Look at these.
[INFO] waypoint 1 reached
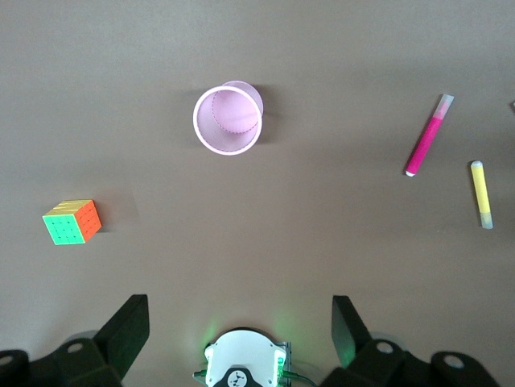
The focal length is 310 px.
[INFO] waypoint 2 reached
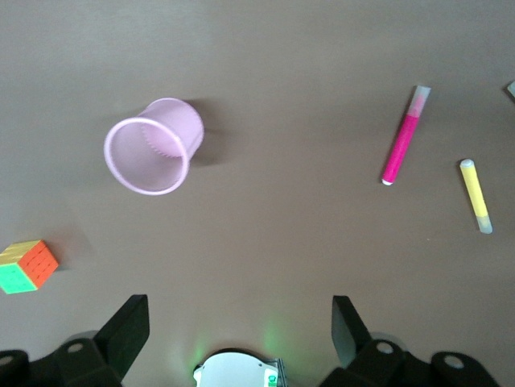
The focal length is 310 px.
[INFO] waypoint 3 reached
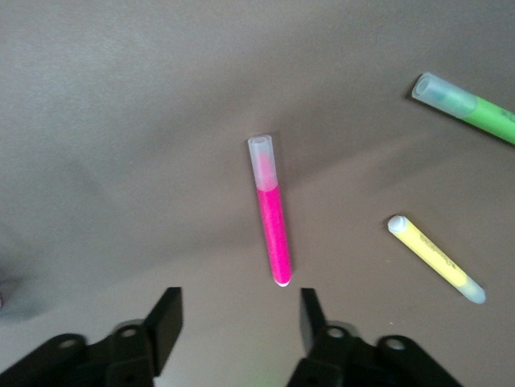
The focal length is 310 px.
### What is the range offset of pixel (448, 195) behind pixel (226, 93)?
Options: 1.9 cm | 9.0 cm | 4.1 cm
4.1 cm

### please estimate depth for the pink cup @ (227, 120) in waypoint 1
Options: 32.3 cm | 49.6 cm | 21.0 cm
49.6 cm

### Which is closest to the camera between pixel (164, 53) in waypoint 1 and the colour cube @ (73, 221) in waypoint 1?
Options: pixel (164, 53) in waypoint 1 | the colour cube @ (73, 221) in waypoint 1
pixel (164, 53) in waypoint 1

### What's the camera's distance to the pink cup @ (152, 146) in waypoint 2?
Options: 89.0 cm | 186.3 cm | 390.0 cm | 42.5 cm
42.5 cm

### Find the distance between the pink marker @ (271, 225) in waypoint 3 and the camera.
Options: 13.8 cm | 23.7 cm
23.7 cm

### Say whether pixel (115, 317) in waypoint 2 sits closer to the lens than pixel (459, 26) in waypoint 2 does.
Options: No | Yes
Yes

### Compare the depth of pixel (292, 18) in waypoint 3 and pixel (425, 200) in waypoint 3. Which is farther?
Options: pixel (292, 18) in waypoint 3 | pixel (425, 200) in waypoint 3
pixel (425, 200) in waypoint 3

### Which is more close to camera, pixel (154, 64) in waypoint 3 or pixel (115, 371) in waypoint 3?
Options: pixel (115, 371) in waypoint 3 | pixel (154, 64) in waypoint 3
pixel (115, 371) in waypoint 3

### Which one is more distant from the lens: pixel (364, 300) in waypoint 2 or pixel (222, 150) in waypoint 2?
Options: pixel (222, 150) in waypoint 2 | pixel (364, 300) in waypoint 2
pixel (364, 300) in waypoint 2

